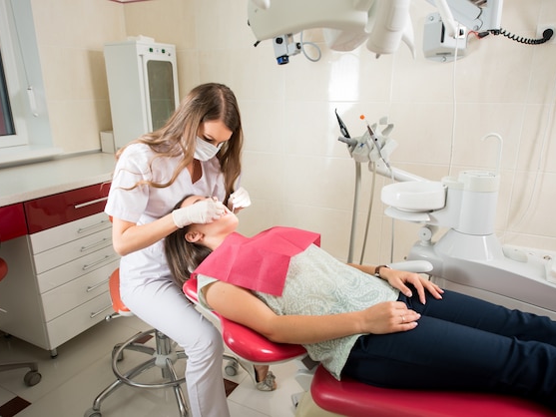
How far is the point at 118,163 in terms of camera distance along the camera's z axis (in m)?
1.40

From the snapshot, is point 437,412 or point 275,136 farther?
point 275,136

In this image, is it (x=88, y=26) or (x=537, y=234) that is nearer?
(x=537, y=234)

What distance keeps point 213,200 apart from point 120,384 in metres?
0.92

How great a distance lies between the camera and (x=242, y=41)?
228cm

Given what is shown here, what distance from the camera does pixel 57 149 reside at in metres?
2.34

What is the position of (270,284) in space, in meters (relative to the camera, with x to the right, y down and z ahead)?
(-0.02, 0.22, 1.14)

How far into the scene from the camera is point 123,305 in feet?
4.87

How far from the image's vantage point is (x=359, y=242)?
228 centimetres

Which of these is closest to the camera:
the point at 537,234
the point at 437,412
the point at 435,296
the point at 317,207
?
the point at 437,412

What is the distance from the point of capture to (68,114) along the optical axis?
2400 millimetres

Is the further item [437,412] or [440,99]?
[440,99]

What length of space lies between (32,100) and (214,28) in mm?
1121

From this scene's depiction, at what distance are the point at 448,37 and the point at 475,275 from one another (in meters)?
1.02

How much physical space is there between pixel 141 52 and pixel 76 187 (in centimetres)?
90

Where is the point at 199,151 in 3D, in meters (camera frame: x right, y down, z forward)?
(-0.29, -0.21, 1.45)

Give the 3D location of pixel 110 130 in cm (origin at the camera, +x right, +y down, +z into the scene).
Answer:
(-112, -52, 266)

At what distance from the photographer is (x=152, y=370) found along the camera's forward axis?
1.91 meters

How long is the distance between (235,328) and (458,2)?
4.24 feet

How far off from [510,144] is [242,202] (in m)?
1.26

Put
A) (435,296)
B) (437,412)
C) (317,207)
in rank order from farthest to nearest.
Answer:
(317,207)
(435,296)
(437,412)

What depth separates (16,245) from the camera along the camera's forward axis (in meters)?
1.80

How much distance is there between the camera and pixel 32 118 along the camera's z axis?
2.34m
